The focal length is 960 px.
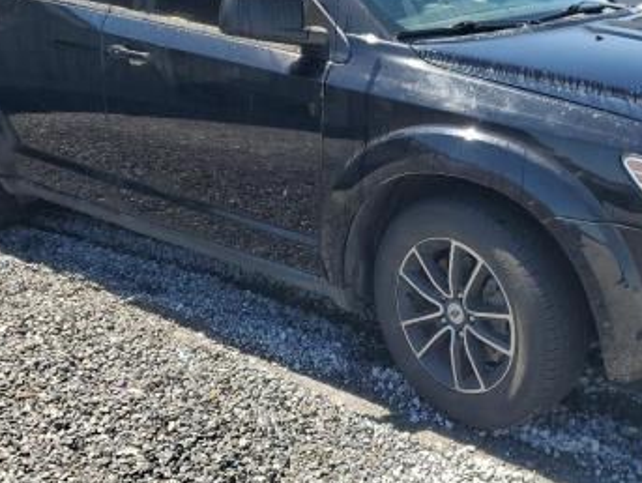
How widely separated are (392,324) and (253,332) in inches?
33.1

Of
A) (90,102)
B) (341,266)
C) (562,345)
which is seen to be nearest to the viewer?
(562,345)

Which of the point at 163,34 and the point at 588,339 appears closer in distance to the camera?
the point at 588,339

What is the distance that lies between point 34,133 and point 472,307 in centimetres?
247

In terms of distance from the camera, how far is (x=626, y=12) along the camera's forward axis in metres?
3.91

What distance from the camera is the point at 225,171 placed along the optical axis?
3.75 meters

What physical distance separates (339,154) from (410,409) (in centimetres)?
93

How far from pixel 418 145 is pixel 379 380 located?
98cm

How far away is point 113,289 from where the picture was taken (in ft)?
14.9

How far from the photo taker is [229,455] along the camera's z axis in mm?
3088

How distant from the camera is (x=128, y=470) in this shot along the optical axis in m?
3.04

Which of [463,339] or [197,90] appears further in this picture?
[197,90]

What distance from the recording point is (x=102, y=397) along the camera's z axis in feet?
11.5

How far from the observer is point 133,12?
401cm

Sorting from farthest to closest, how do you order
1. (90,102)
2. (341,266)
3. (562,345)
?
(90,102)
(341,266)
(562,345)

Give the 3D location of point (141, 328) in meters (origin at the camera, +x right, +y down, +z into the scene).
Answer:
(-0.75, 0.36, 4.08)

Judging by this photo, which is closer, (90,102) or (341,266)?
(341,266)

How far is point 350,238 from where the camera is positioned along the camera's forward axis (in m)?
3.35

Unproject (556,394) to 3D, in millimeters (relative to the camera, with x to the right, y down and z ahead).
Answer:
(744, 481, 2999)

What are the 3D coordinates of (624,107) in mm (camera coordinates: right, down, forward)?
(903, -398, 2783)

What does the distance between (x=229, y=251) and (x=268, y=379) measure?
58cm

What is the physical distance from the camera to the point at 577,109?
282 cm

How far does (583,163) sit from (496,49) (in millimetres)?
618
